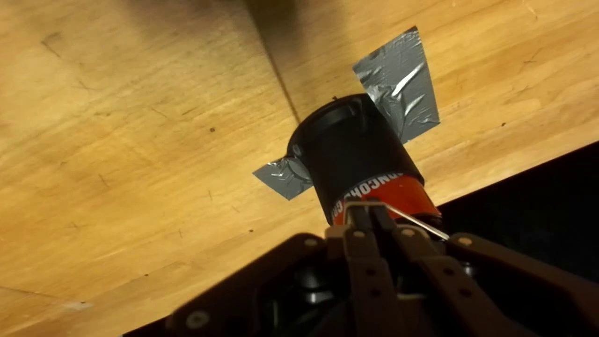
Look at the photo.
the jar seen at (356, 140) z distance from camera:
0.253 m.
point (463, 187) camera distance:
0.479 m.
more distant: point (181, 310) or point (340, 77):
Point (340, 77).
